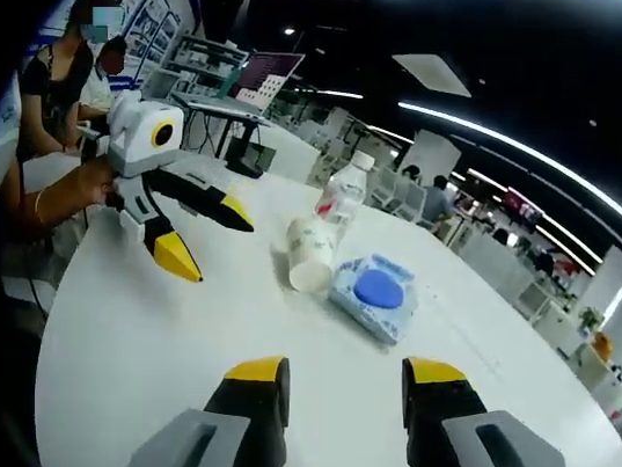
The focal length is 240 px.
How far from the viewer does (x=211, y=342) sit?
0.198 m

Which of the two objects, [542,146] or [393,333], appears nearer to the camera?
[393,333]

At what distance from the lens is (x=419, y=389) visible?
0.071 metres

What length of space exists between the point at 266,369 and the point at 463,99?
14.365ft

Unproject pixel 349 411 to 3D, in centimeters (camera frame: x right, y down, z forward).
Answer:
(3.0, 16.0, 17.7)

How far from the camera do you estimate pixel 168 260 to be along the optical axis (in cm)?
17.7

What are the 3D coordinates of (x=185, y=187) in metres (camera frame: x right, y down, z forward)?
(-0.144, -0.054, 0.253)

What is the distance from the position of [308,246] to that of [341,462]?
0.256 metres

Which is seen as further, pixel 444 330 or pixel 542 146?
pixel 542 146

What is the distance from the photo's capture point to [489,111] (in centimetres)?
282.3

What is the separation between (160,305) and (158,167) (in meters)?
0.147

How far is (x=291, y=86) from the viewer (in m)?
5.044

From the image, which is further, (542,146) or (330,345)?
(542,146)

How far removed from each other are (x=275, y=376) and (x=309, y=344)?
167mm

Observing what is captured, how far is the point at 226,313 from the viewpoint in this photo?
240 mm

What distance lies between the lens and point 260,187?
0.732 metres

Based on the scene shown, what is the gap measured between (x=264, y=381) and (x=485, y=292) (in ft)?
3.063

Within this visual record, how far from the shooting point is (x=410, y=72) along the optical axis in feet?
9.018

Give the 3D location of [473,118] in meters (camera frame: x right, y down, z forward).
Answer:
(2.796, -2.144, 3.360)

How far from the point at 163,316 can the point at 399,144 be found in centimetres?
563.1

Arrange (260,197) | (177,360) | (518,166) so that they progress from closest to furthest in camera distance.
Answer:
1. (177,360)
2. (260,197)
3. (518,166)

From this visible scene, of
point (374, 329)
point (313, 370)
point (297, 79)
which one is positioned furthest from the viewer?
point (297, 79)

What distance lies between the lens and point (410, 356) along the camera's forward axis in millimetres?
279
